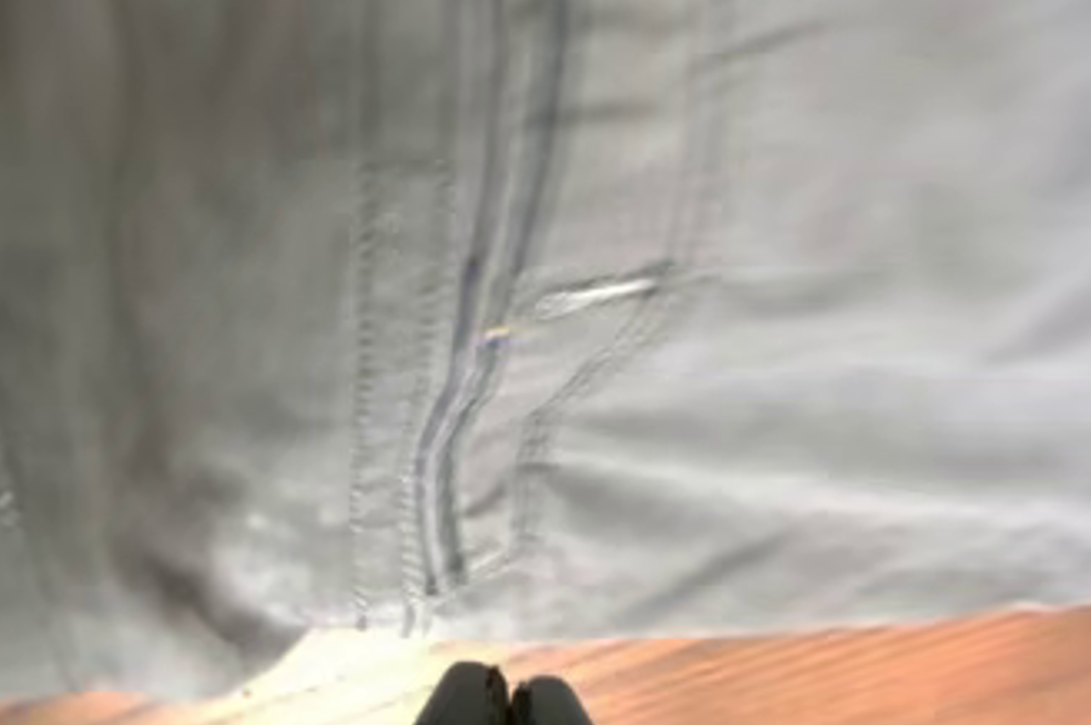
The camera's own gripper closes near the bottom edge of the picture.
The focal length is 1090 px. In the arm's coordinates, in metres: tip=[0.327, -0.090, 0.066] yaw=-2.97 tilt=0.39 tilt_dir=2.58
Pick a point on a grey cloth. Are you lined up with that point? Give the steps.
Grey cloth: pixel (254, 187)
Spot straight below the gripper: (348, 236)
Offset right in the picture ≈ -0.012 m
Offset up in the picture ≈ 0.009 m
Picture right, in the arm's axes = (cos(yaw), sin(yaw)) = (cos(-2.97), sin(-2.97)) = (-0.985, -0.171)
Picture up, in the arm's axes = (-sin(yaw), cos(yaw)) = (0.171, -0.985)
Move = offset right × picture right + offset up × picture up = -0.012 × (-0.985, -0.171) + 0.009 × (0.171, -0.985) = (0.013, -0.007) m
New position = tip + move = (0.327, -0.090) + (0.013, -0.007) = (0.340, -0.097) m
Distance to move = √(0.013² + (-0.007)²) = 0.015 m
Lined up (within 0.02 m)? 0.015 < 0.02, so yes
